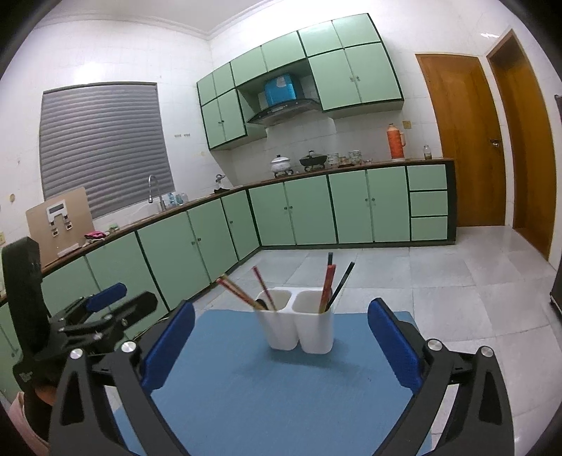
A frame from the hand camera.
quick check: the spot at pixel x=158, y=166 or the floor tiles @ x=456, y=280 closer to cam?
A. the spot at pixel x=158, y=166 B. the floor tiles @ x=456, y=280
B
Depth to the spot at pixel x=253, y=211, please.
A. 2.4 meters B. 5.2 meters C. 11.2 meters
A
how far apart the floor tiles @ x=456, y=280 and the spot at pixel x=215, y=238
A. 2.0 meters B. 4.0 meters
A
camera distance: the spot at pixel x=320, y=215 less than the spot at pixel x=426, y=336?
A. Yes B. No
B
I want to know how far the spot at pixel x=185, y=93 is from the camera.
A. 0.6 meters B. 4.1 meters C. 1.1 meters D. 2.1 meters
D
